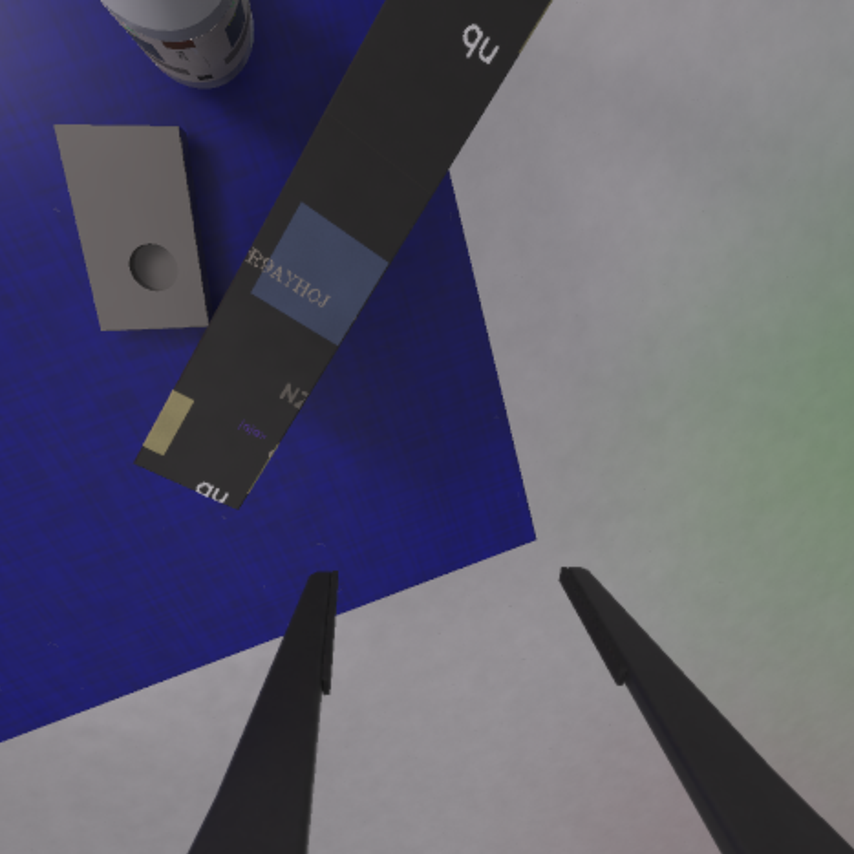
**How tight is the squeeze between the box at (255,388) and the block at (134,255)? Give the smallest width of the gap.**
0.7 cm

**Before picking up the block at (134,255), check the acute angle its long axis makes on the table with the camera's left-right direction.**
90°

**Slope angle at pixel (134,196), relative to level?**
0°

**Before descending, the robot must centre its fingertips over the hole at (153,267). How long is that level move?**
13.8 cm

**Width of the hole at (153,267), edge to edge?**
2.8 cm

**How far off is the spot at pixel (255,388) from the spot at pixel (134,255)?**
18.5 cm

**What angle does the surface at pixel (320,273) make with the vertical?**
90°

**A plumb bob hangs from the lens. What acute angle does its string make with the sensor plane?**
65°

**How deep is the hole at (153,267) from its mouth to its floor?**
1.1 cm

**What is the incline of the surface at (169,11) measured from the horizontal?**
55°

